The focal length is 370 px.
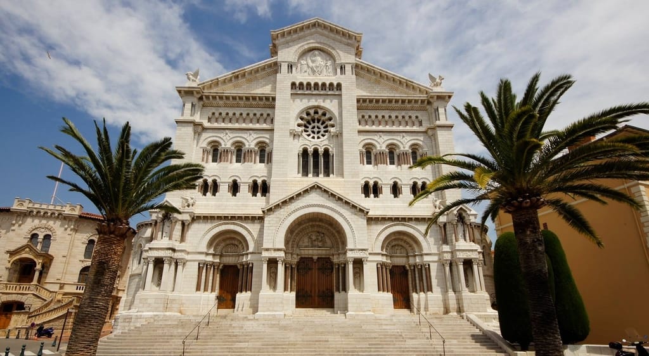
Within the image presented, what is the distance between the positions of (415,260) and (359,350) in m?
10.1

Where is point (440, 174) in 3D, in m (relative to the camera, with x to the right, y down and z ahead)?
(8.63, -0.28, 27.86)

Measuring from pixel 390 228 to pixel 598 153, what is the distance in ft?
47.9

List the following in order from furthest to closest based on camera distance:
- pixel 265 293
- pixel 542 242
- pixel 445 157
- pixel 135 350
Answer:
pixel 445 157 → pixel 265 293 → pixel 135 350 → pixel 542 242

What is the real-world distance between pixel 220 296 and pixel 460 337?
15139 millimetres

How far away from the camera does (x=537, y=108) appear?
14305 millimetres

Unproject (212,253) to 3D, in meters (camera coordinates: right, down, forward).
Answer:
(-7.58, 5.11, 25.30)

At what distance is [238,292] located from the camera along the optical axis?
24531 millimetres

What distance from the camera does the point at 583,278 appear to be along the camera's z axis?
930 inches

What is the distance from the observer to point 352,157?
27.9m

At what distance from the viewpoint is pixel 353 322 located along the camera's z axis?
20609 mm

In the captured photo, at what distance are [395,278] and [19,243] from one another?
37.1 meters

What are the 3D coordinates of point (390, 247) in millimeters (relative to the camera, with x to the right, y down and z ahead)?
(4670, 4871, 26328)

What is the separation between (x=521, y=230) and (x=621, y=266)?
525 inches

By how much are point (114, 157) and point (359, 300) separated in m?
15.5

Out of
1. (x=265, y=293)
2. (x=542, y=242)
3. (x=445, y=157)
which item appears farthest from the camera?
(x=445, y=157)

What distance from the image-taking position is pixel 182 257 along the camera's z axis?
2444cm

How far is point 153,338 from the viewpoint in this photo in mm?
18391

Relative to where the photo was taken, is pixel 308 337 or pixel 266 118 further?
pixel 266 118

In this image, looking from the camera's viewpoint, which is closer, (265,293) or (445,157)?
(265,293)

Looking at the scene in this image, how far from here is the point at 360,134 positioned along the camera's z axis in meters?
29.5

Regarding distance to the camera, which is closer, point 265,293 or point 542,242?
point 542,242

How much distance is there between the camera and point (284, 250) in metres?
23.9
